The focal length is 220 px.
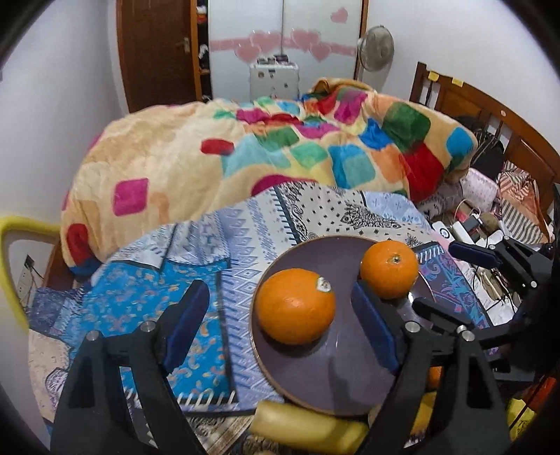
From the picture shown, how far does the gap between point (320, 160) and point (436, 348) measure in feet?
1.49

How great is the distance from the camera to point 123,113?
174.2cm

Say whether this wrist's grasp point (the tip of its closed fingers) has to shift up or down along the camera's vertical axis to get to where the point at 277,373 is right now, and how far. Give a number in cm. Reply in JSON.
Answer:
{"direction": "down", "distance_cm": 8.7}

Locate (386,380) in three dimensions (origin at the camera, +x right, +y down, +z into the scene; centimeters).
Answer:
(9.6, 14.1, 14.1)

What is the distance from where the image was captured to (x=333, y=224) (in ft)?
1.16

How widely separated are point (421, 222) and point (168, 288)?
0.55 m

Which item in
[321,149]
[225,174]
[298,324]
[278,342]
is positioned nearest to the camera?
[298,324]

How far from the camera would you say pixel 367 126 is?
628 millimetres

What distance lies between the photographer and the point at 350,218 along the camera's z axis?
34.3cm

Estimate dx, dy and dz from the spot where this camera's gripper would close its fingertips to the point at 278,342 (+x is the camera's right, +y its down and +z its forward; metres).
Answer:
(-0.002, 0.069, 0.043)

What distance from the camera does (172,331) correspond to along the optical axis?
0.213ft

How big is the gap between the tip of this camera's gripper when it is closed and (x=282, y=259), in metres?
0.10

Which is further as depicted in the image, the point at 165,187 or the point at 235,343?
the point at 165,187

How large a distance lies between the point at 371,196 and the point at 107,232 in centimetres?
60.1

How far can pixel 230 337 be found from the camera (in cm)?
18.6

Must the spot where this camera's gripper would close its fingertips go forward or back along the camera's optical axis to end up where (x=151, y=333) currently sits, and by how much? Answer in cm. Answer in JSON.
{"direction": "back", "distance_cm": 6.9}

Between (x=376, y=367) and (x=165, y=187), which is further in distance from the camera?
(x=165, y=187)

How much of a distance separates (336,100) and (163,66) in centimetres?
204.5

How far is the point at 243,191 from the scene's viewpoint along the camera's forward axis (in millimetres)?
368

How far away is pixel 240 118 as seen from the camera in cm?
70.3

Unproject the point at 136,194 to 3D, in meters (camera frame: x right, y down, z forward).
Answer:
(-0.299, -0.065, 0.371)

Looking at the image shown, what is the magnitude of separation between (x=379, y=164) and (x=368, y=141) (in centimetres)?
14.1

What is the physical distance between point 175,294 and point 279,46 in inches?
77.86

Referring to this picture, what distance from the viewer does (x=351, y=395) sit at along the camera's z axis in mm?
134

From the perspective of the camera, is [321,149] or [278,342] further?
[321,149]

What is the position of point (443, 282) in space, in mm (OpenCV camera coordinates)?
(216, 75, 219)

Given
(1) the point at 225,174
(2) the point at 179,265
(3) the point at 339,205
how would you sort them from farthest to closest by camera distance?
(1) the point at 225,174 → (3) the point at 339,205 → (2) the point at 179,265
